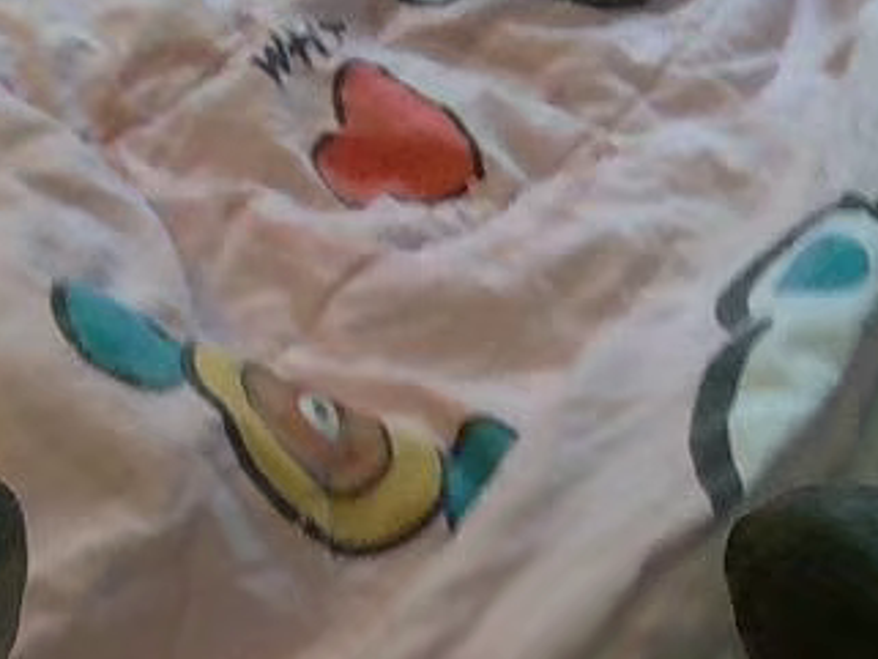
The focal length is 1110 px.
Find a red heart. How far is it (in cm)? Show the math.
Location: (403, 146)
Edge pixels: (337, 120), (459, 193)
Span in pixels = √((459 - 337)² + (193 - 120)²) = 142 px
True span ≈ 5.7 cm
Depth = focal length × true span / span in pixels = 1110 × 5.7 / 142 = 44.6 cm
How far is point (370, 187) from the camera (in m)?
0.422
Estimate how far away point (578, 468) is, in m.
0.292
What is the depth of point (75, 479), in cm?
24.3
